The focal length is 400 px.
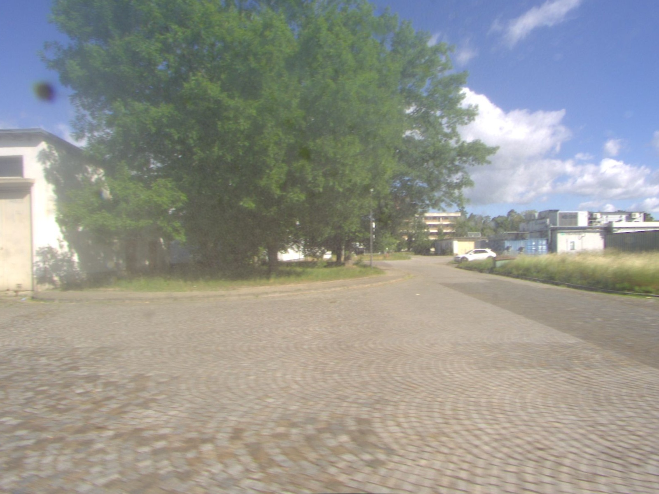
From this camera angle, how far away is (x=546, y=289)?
16.4 metres

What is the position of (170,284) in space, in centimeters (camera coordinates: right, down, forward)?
(-602, 138, 1567)

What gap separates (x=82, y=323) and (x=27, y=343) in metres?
1.96

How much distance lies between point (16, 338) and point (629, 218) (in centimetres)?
6109

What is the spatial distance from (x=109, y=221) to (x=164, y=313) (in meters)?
4.81

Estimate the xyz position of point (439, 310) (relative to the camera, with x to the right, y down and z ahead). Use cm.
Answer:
(286, 158, 1034)

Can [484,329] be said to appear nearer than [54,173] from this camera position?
Yes

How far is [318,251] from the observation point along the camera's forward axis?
31.6 metres

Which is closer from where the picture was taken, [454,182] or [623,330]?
[623,330]

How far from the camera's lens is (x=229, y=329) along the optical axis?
807 cm

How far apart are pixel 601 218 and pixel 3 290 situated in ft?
191

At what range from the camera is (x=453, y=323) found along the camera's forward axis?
27.7ft

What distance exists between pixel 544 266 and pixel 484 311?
15048 mm

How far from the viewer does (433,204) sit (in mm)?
30578

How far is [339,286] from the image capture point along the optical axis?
56.7 ft

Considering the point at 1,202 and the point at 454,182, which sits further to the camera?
the point at 454,182

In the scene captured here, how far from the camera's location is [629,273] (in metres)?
15.1

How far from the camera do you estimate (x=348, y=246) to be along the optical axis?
3053 cm

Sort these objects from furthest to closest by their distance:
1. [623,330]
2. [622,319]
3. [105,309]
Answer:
[105,309], [622,319], [623,330]

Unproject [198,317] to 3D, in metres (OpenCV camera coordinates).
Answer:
(-3.07, 1.59, 9.66)

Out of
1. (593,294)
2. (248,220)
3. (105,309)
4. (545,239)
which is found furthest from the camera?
(545,239)

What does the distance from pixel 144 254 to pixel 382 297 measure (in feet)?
47.2

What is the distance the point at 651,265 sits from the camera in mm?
14281
